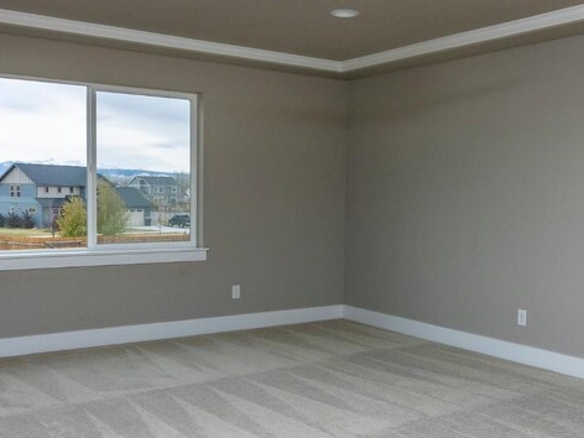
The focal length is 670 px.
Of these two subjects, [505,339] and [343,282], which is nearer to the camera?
[505,339]

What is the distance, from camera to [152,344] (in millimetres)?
5391

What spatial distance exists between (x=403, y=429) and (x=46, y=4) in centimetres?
339

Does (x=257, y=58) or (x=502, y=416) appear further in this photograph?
(x=257, y=58)

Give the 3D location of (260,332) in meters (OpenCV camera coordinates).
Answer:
(-0.28, 1.00, 5.88)

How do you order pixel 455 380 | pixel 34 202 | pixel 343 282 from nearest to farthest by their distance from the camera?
pixel 455 380 < pixel 34 202 < pixel 343 282

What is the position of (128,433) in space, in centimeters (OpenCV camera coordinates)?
(-83, 109, 343)

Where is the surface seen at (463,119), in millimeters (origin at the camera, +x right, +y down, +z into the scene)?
(1380, -802, 5318)

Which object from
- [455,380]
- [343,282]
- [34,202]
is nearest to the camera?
[455,380]

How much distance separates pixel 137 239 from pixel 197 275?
583 mm

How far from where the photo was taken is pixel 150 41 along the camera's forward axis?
510 centimetres

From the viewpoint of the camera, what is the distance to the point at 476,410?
3786 millimetres

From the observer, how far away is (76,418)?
365 cm

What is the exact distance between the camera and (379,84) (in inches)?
242

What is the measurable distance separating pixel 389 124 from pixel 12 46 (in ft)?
10.2

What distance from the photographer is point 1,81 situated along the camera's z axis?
197 inches

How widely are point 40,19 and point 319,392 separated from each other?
3.13 m

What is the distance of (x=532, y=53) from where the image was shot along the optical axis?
15.6ft

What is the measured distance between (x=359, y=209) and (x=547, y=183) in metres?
2.10

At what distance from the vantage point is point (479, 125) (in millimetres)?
5177

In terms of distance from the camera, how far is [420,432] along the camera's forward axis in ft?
11.3

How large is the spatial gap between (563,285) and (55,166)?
388 cm

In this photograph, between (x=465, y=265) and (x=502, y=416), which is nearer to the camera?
(x=502, y=416)
